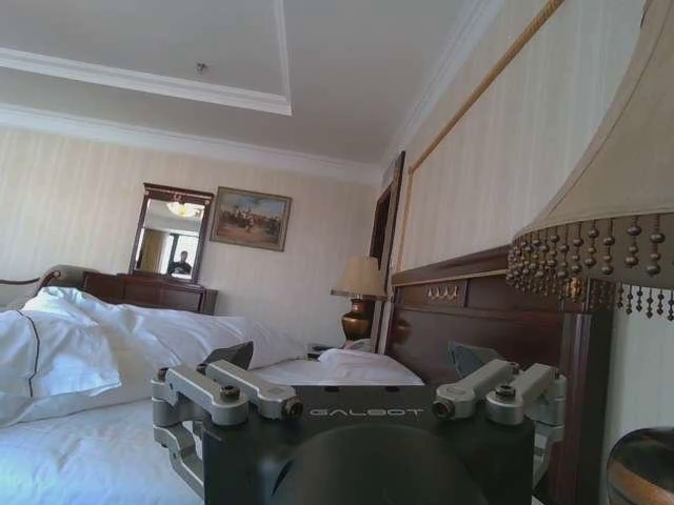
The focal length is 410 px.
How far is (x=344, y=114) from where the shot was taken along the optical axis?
3425mm

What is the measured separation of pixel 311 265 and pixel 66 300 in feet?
10.384

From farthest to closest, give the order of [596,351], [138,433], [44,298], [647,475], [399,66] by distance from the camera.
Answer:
[399,66] → [44,298] → [138,433] → [596,351] → [647,475]

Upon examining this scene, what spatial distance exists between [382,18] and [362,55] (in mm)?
367

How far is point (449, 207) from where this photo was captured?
1.978 meters

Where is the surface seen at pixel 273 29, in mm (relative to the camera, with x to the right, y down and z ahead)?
(-375, -1437, 2611)

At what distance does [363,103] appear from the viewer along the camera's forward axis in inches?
125.83

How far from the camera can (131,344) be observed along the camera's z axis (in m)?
1.329

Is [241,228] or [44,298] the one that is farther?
[241,228]

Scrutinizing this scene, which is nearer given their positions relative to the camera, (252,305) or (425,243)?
(425,243)

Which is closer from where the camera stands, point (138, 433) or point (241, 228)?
point (138, 433)

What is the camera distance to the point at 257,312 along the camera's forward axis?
4.307 meters

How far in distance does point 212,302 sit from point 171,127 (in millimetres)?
1874

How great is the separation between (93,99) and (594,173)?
447.3 cm

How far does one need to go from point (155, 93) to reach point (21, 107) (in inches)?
76.44

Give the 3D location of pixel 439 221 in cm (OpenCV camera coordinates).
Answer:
(54.3, -17.0, 208.5)

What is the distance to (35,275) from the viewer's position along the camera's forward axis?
13.820 ft

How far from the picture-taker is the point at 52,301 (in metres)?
1.259

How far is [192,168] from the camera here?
4.431m

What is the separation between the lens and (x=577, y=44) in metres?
1.065

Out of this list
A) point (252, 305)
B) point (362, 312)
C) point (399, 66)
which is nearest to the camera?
point (399, 66)

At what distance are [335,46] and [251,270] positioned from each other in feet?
8.205

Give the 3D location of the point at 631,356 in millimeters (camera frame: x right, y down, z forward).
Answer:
(541, 183, 739)
